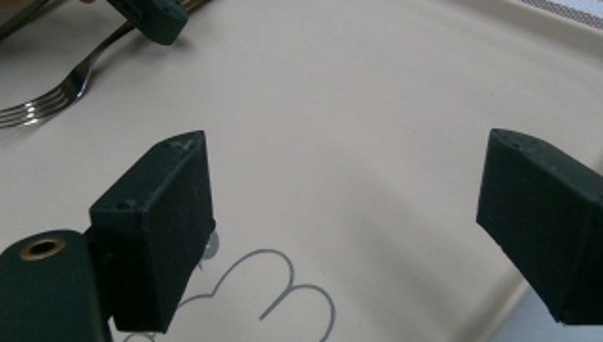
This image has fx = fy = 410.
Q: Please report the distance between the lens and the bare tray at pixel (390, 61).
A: 20.4 cm
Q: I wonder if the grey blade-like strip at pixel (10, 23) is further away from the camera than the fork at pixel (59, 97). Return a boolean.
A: true
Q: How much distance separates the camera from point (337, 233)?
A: 16.3 cm
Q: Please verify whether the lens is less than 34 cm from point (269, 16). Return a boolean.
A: true
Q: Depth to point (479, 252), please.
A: 14.6 cm
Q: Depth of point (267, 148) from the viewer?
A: 19.5 cm
